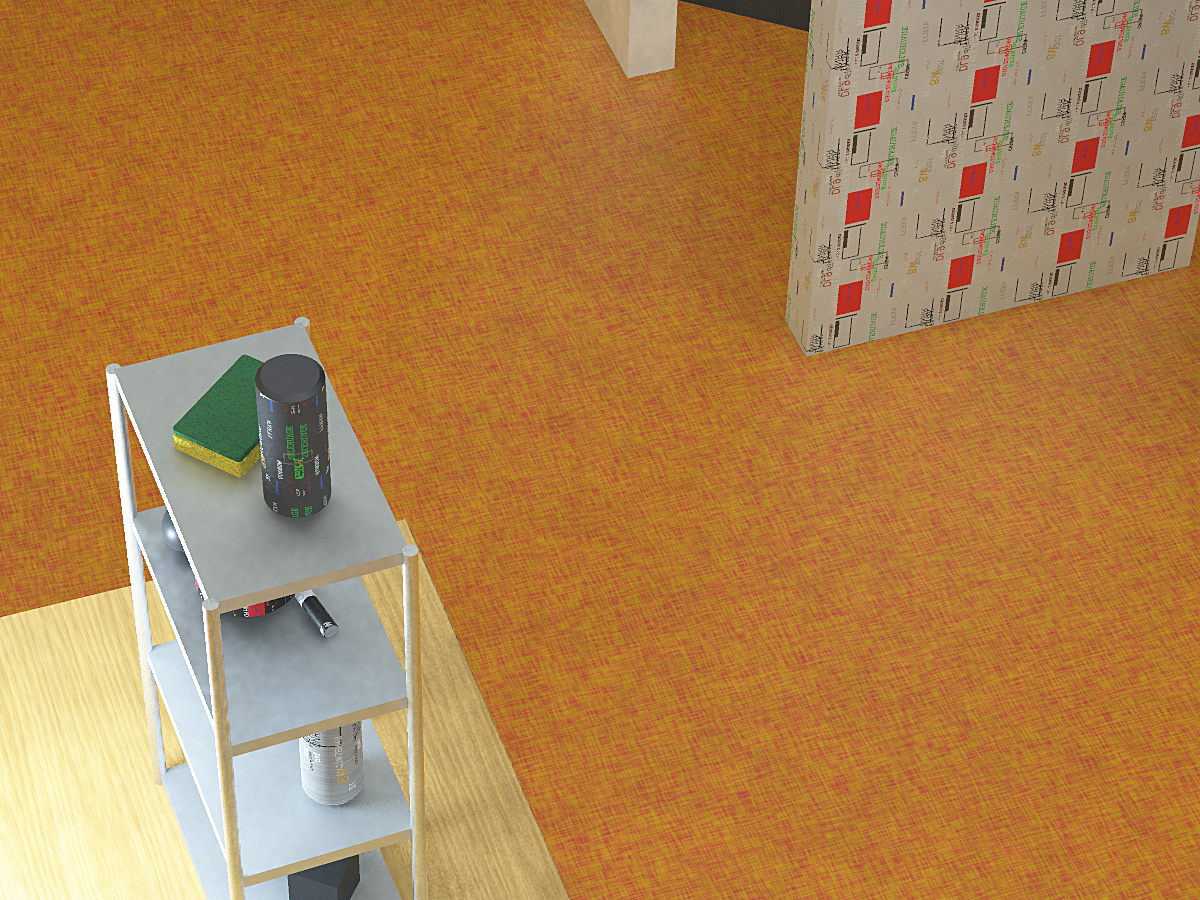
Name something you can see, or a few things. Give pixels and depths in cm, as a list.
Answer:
- can (293, 435): 256.2 cm
- sponge (224, 421): 267.1 cm

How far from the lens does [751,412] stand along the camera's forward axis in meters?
4.331

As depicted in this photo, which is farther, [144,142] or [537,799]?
[144,142]

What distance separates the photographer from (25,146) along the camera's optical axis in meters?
4.667

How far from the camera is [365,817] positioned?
9.392 ft

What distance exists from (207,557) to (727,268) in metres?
2.004

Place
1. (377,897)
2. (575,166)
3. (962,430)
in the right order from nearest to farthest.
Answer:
1. (377,897)
2. (962,430)
3. (575,166)

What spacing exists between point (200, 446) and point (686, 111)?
2184mm

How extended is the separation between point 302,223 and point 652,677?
0.924m

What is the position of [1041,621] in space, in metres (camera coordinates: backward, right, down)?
(-4.091, 0.535, 0.208)

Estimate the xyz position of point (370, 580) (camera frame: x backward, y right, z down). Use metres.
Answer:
(-3.302, -0.224, 0.128)

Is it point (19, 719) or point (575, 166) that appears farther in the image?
point (575, 166)

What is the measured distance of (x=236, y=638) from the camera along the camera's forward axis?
2772mm

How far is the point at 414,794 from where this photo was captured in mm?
2817

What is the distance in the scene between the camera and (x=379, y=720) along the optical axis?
3.178 meters

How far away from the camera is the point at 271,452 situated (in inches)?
101.67

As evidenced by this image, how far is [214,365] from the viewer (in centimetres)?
275.0

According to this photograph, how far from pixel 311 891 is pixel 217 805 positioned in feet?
0.525
